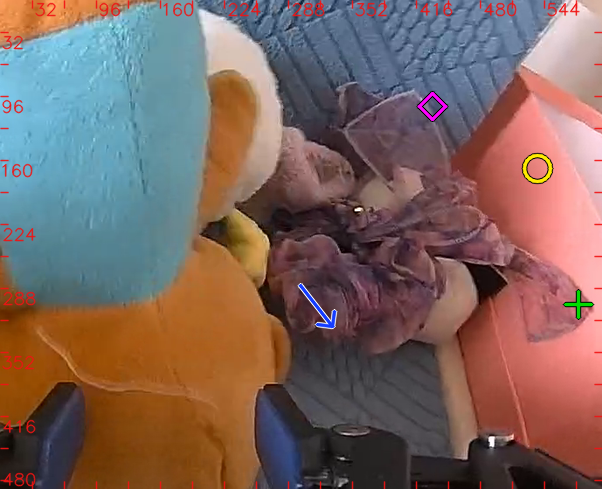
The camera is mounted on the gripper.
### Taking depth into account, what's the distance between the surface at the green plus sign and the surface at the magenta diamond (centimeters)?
14.5

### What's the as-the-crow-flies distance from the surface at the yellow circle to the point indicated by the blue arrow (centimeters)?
17.9

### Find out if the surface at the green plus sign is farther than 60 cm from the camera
No.

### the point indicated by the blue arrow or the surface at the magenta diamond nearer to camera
point indicated by the blue arrow

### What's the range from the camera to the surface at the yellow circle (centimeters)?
38.3

